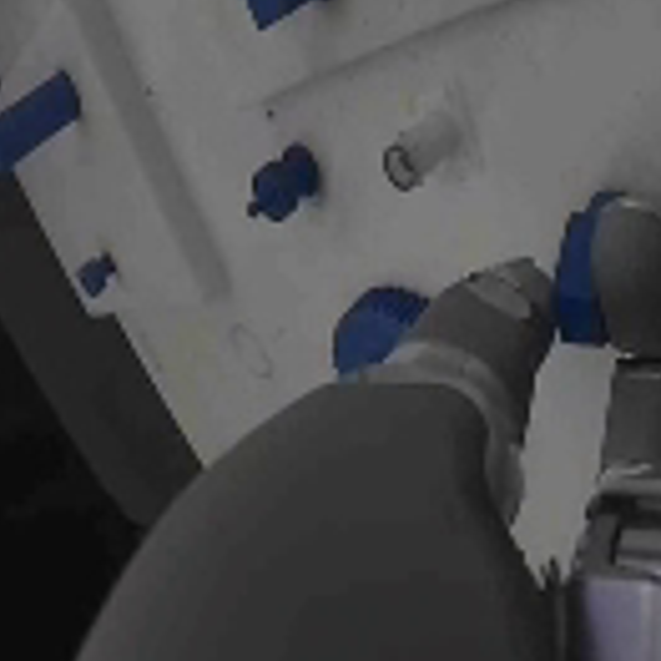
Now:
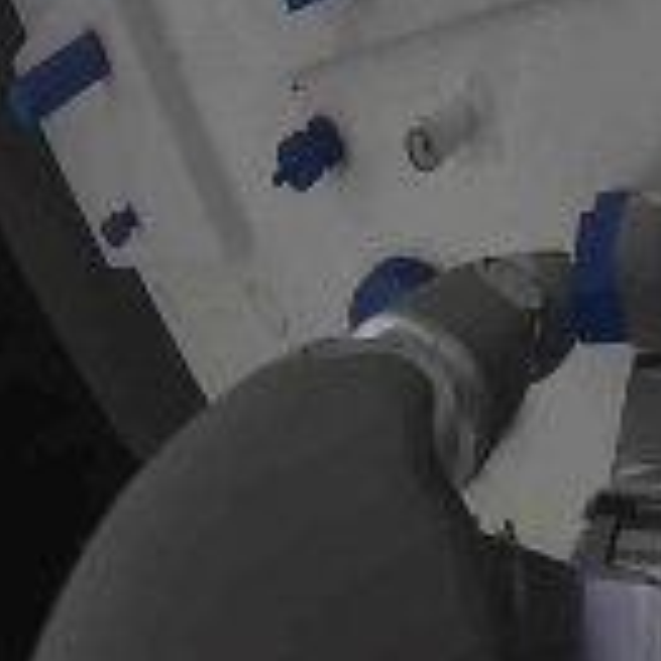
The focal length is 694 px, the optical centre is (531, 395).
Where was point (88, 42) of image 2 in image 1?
[59, 83]
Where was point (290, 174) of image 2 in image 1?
[266, 205]
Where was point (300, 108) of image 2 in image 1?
[274, 136]
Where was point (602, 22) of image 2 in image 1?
[583, 21]
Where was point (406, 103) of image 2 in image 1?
[383, 121]
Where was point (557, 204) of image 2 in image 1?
[540, 214]
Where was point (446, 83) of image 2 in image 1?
[424, 96]
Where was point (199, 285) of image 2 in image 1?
[178, 329]
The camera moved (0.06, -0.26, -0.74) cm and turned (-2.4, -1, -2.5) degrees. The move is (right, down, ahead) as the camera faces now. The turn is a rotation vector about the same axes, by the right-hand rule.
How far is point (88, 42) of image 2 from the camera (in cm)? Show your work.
Match in image 1: (59, 83)
Lens distortion: too large to triangulate
Depth by eye ~ 21.7 cm
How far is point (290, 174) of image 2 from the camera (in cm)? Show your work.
Match in image 1: (266, 205)
Lens distortion: too large to triangulate
Depth by eye ~ 19.1 cm
